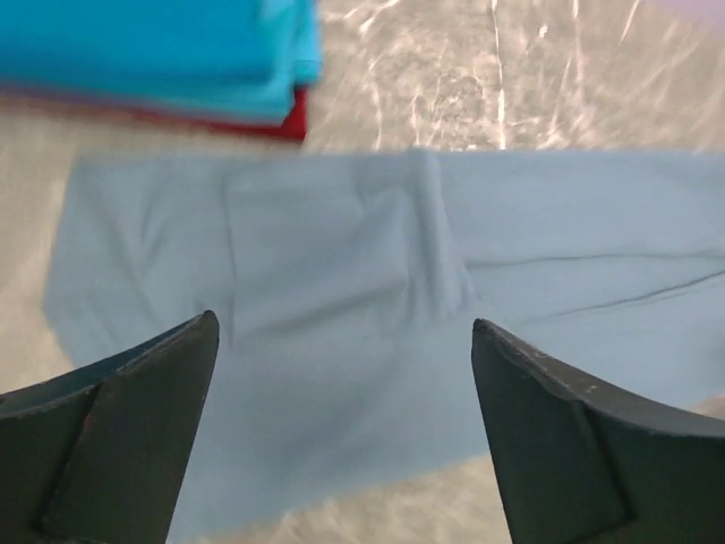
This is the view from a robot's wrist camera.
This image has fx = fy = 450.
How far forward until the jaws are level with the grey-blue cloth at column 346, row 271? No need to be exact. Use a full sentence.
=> Projected onto the approach axis, the distance from the fingertips to the grey-blue cloth at column 346, row 271 comes to 14 cm.
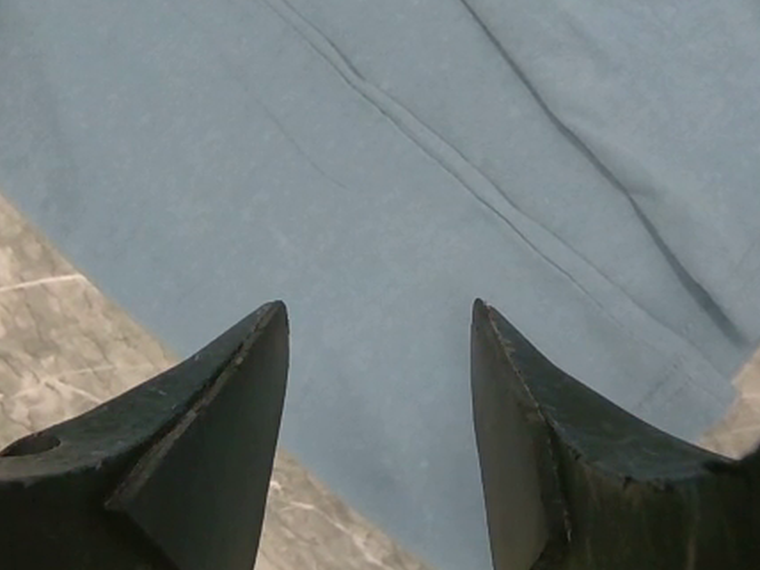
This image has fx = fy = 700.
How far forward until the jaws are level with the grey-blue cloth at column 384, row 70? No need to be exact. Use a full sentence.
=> Projected onto the approach axis, the distance from the fingertips to the grey-blue cloth at column 384, row 70 comes to 12 cm.
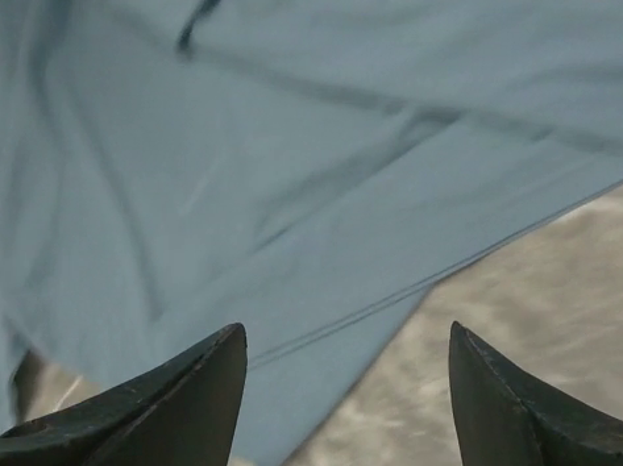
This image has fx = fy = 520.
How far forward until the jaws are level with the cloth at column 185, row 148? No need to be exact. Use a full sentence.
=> Projected onto the approach axis, the distance from the fingertips to the cloth at column 185, row 148 comes to 21 cm.
